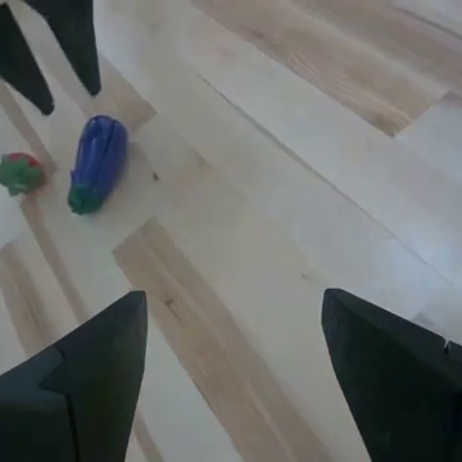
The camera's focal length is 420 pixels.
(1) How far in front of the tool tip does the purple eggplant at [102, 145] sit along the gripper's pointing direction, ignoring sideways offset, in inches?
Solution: 8.1 in.
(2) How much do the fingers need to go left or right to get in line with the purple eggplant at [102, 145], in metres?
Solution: Left: 0.079 m.
